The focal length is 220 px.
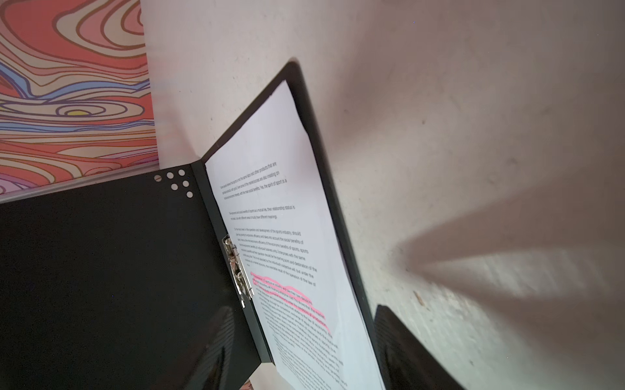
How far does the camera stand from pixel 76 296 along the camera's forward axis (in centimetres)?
22.9

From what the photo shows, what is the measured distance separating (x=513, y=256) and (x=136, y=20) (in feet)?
1.724

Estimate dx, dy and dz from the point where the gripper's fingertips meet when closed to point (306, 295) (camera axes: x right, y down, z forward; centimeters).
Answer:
(0.6, 3.0, 9.0)

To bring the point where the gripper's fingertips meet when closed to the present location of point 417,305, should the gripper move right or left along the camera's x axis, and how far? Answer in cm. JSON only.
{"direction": "right", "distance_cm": 5.6}

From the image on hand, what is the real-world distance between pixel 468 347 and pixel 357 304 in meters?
0.058

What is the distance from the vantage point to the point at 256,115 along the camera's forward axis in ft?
0.524

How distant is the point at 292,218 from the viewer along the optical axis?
165 millimetres

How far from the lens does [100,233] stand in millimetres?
247

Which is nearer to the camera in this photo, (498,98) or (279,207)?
(498,98)

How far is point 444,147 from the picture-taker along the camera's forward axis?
0.074 metres

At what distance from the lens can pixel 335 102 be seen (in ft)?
0.339

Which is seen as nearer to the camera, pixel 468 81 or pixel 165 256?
pixel 468 81

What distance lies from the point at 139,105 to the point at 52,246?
0.399 metres

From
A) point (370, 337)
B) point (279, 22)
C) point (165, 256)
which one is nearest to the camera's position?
point (279, 22)

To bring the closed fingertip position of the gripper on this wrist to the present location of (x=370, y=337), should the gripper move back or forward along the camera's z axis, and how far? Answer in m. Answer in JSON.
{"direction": "forward", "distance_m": 0.043}

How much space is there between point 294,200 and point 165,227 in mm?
216

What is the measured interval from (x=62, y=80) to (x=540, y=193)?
0.622 meters

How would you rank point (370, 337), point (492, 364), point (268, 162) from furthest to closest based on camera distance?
point (268, 162) → point (370, 337) → point (492, 364)

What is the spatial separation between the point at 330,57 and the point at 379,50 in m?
0.024

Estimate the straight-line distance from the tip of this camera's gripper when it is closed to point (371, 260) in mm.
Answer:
48

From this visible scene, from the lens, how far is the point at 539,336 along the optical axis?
7.0 centimetres

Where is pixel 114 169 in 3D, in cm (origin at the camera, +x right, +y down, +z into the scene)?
(-58.1, -7.4, 68.0)

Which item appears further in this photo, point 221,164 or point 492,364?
point 221,164

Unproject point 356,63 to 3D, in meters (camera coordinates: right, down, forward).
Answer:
(0.023, -0.050, 0.089)

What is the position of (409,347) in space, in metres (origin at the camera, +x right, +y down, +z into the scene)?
(0.034, 0.045, 0.068)

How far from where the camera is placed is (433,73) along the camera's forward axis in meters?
0.070

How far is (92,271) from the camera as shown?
23.9 cm
